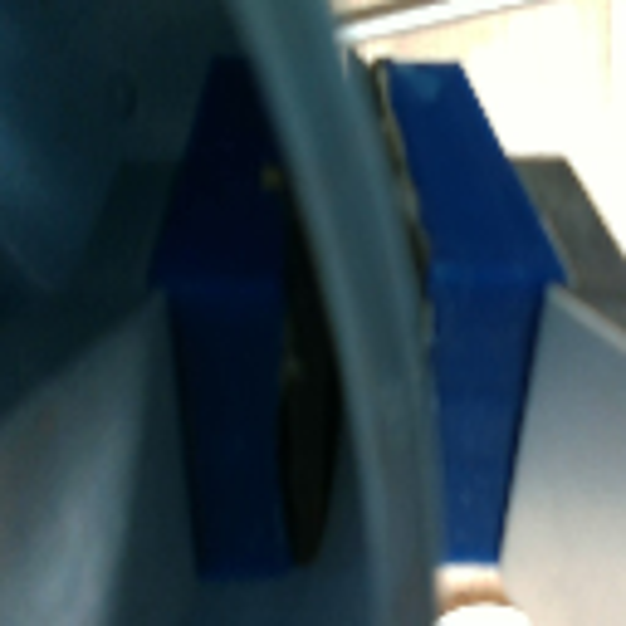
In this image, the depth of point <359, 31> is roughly 61.5 cm.
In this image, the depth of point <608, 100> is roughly 59.6 cm.
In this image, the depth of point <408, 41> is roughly 61.0 cm.
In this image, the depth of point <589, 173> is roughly 61.9 cm.
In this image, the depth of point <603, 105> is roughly 59.8 cm.
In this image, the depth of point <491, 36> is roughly 59.6 cm.
